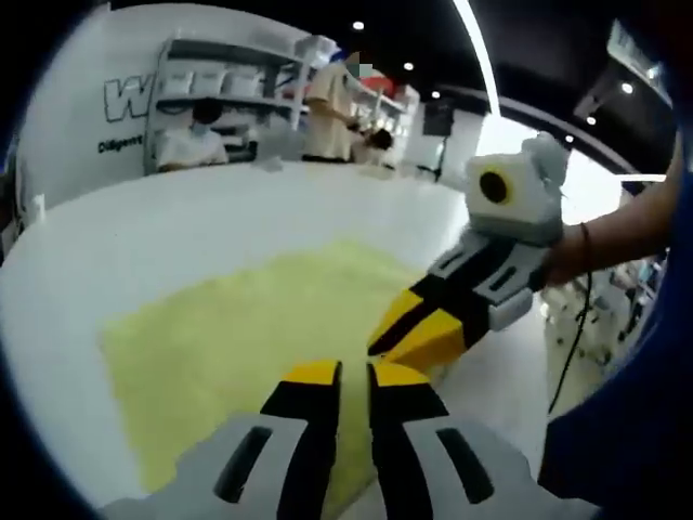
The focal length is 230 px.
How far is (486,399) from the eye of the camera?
0.145 meters

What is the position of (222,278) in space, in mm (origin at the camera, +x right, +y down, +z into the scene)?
(-137, 19, 217)

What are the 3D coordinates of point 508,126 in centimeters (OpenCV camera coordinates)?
(334.6, -287.1, 344.5)

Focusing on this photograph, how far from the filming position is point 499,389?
0.154 m

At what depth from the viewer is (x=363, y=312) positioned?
222 millimetres

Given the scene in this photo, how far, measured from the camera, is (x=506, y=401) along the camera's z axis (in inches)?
5.57

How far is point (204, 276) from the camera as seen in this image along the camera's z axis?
0.213m

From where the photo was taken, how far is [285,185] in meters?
0.637

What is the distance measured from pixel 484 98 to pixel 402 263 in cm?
532.8

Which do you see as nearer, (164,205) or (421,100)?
(164,205)

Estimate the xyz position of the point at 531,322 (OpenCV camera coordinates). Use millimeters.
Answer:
(264, 91, 255)

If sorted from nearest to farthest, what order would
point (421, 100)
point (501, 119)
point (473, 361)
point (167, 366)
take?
point (167, 366) → point (473, 361) → point (501, 119) → point (421, 100)

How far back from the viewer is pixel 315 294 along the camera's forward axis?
0.762ft

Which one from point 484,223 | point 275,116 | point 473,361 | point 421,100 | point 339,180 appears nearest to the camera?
point 484,223

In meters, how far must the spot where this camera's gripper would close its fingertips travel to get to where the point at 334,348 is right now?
0.057

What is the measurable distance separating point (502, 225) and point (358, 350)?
14.9 cm

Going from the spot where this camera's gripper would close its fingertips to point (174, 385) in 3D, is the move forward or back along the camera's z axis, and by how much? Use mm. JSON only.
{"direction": "back", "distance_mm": 20}

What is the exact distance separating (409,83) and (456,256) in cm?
548.9

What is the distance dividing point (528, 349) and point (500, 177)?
0.214 meters

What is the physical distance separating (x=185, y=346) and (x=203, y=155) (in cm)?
160.6

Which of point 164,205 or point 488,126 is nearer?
point 164,205

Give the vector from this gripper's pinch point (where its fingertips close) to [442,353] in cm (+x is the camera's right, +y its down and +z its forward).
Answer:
(5.4, 0.3, -0.8)

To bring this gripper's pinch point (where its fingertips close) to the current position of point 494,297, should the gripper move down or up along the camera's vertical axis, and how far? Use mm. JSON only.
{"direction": "up", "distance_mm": 29}

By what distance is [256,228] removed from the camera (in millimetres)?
346

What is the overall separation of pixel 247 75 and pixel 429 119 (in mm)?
1811

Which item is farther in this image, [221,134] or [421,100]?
[421,100]

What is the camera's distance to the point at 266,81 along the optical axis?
2.182 m
